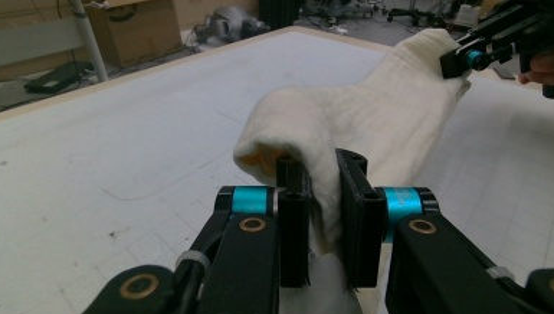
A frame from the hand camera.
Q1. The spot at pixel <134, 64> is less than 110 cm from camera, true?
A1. no

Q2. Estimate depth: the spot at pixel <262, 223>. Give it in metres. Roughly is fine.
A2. I'd estimate 0.07 m.

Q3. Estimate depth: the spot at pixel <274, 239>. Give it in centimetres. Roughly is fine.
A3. It's 7 cm away.

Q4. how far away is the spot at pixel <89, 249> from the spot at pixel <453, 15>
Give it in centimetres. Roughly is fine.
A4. The distance is about 373 cm.

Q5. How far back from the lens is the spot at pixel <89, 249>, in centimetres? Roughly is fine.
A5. I'd say 21 cm.

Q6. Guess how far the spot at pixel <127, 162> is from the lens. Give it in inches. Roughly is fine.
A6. About 11 in.

